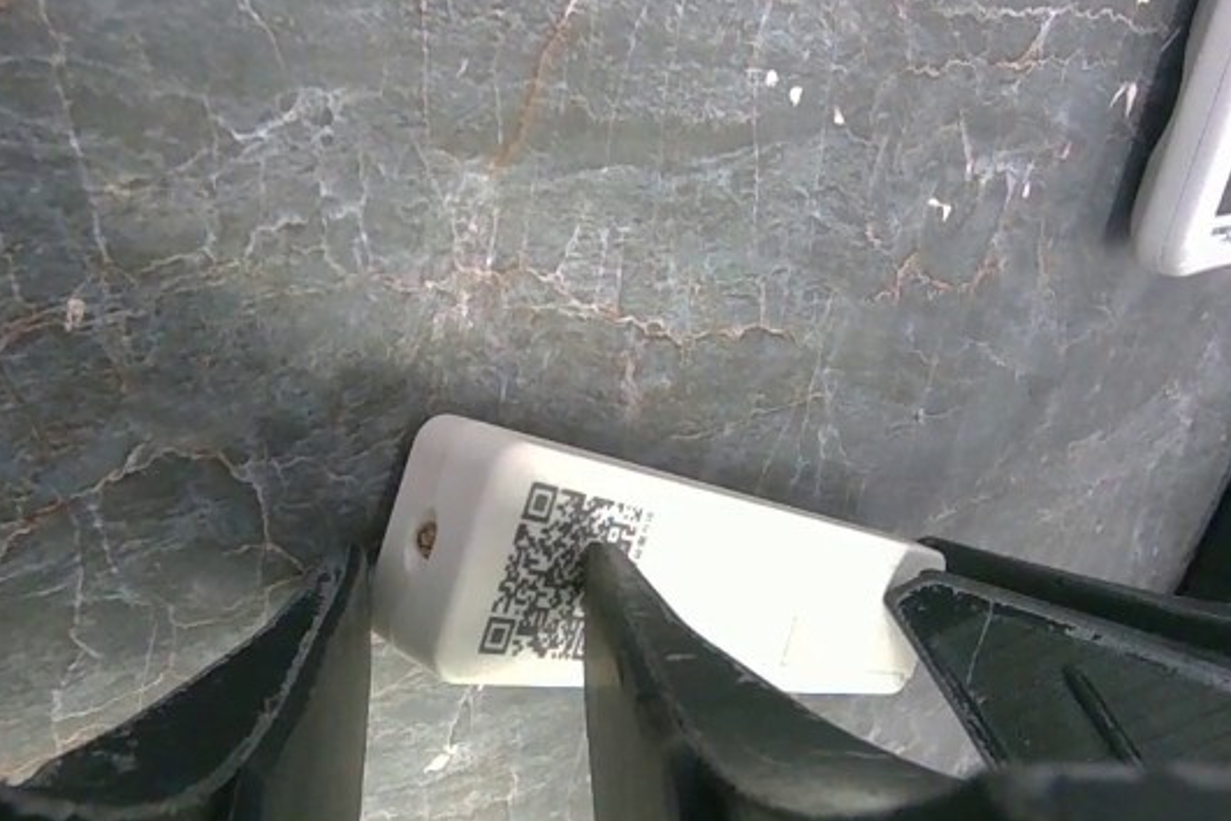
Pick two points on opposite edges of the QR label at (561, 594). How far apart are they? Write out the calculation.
Real span ≈ 2.6 cm
Edges: (541, 657), (593, 496)
Span in the image = sqrt((593 - 541)^2 + (657 - 496)^2) = 169 px
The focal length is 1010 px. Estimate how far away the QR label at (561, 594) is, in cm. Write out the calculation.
Depth = focal length * real span / span in the image = 1010 * 2.6 / 169 = 15.5 cm
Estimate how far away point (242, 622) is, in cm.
14.4
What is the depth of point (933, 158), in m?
0.200
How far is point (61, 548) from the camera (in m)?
0.124
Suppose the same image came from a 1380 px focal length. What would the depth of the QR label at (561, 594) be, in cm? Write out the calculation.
Depth = focal length * real span / span in the image = 1380 * 2.6 / 169 = 21.2 cm
